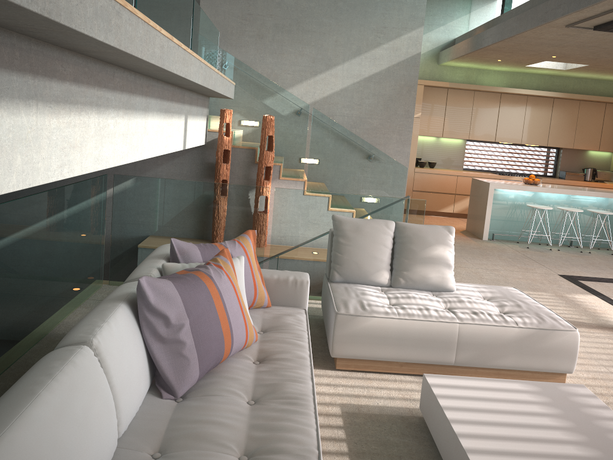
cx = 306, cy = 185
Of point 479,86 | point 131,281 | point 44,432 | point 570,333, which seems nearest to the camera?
point 44,432

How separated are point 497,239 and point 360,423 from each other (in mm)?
6292

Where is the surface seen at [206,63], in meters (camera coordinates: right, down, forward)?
(-0.80, -0.97, 4.20)

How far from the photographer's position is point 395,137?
8025mm

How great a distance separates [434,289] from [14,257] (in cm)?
281

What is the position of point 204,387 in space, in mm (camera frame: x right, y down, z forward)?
(-432, 856, 2241)

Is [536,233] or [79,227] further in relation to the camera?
[536,233]

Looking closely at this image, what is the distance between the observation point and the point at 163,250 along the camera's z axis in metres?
3.02

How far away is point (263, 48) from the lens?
7.80 metres

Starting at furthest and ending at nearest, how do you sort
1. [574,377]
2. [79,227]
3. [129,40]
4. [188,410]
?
[79,227], [574,377], [129,40], [188,410]

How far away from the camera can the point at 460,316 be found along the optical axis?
3398mm

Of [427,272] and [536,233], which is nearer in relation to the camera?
[427,272]

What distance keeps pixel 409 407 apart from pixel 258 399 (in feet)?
3.85

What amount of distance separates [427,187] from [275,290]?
7.36 metres

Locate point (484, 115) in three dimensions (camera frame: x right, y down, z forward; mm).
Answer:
(3470, -1368, 10307)

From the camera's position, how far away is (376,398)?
3.08 meters

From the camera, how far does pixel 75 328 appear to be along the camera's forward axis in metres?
1.90

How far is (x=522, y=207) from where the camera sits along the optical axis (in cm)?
839

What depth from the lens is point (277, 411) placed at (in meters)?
2.10

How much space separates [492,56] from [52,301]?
7720 mm

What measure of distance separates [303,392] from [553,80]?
402 inches

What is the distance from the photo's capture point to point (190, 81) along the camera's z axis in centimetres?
373

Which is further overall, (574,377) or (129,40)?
(574,377)
